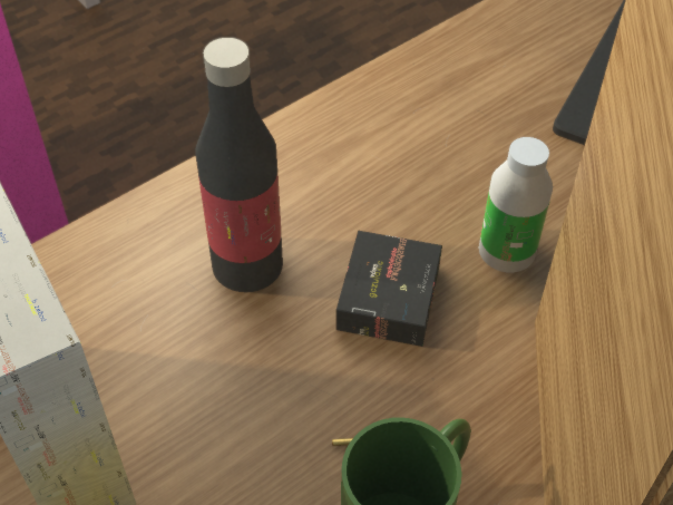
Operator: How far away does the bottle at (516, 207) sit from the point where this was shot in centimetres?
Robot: 79.4
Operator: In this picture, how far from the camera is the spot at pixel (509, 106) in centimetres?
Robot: 98.1
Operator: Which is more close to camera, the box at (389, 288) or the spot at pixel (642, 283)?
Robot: spot at pixel (642, 283)
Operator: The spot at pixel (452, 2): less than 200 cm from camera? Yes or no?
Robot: No.
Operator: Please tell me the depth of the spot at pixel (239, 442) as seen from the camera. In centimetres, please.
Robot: 75.8
